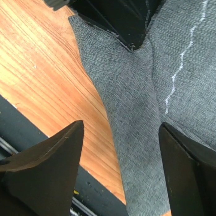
How far should I advance the hand so its fingertips are level with the napkin at (213, 86)? Tell me briefly. Answer: The along-axis distance from the fingertips to the napkin at (213, 86) works out to 6.6 cm.
Please say if the napkin at (213, 86) is on the left or right of the tool. Tell me briefly. Answer: Compared with the jaws, the napkin at (213, 86) is off to the right.
